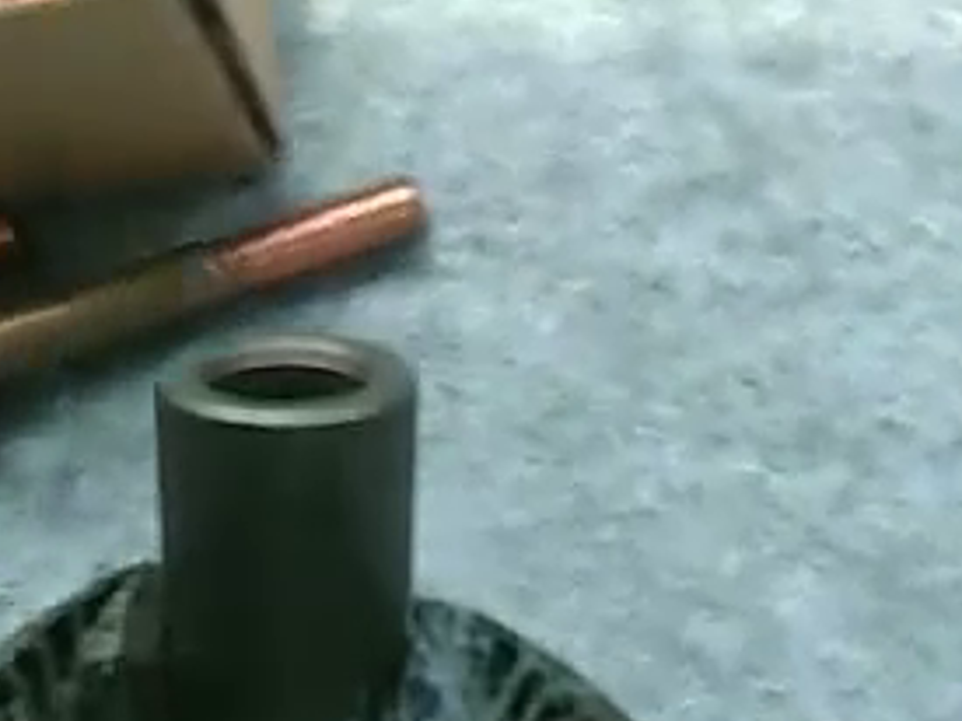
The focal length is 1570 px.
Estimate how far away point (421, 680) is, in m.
0.11
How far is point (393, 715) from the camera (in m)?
0.11
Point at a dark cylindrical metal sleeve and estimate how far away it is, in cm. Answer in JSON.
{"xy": [285, 439], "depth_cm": 10.3}
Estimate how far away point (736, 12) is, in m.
0.22
